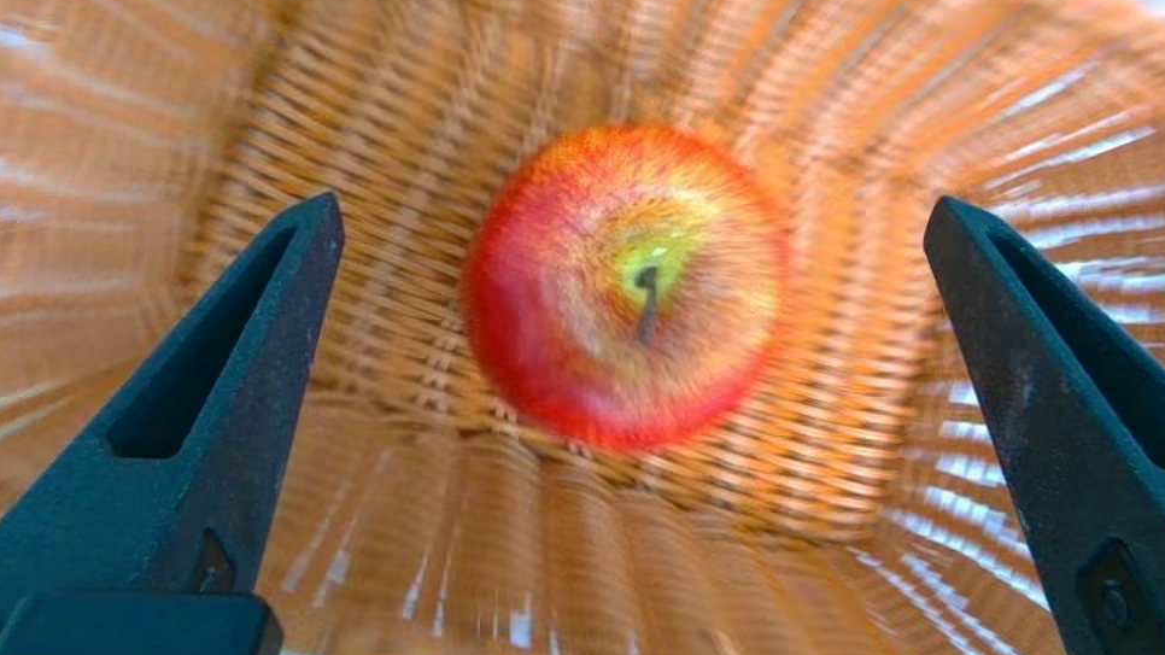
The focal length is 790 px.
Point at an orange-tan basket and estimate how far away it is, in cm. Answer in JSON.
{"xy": [286, 9], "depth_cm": 23.5}
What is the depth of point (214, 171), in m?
0.226
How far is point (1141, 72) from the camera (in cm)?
20.3
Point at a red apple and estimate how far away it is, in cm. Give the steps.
Location: (630, 247)
Opposite edges: (578, 438), (674, 130)
Size in the image = √((674 − 578)² + (438 − 130)²) = 323 px
Physical size ≈ 7.7 cm
Distance = focal length × physical size / size in the image = 790 × 7.7 / 323 = 18.8 cm
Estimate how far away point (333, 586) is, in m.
0.162
